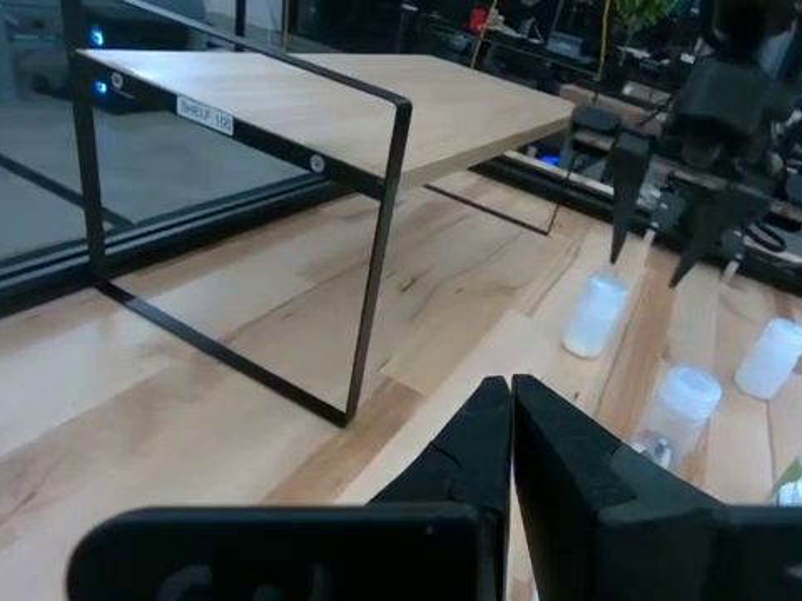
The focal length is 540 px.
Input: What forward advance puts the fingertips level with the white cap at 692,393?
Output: 18cm
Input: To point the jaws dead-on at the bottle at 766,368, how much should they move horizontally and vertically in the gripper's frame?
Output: right by 24cm, down by 14cm
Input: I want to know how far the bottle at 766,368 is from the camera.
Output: 43cm
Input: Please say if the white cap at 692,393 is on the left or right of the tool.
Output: right
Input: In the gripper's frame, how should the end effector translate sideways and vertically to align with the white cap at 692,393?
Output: right by 13cm, down by 10cm
